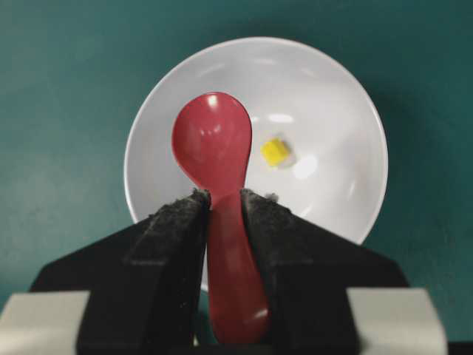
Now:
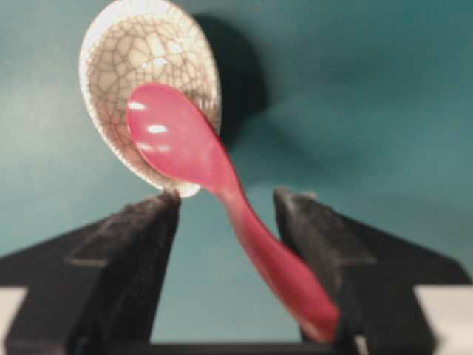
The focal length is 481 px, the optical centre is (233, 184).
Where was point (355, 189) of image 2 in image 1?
out of view
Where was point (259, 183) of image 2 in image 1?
out of view
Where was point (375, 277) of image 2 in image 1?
on the gripper
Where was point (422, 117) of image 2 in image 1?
out of view
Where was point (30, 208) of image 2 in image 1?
out of view
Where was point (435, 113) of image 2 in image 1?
out of view
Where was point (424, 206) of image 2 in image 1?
out of view
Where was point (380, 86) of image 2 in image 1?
out of view
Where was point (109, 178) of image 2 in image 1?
out of view
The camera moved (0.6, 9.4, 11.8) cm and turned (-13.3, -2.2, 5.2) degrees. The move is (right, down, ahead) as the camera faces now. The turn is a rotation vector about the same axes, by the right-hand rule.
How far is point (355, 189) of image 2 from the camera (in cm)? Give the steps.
Same point in image 1: out of view, so can't triangulate
Depth by eye ≈ 21.5 cm
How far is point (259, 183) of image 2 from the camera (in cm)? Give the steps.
Same point in image 1: out of view, so can't triangulate
Depth by eye ≈ 22.5 cm
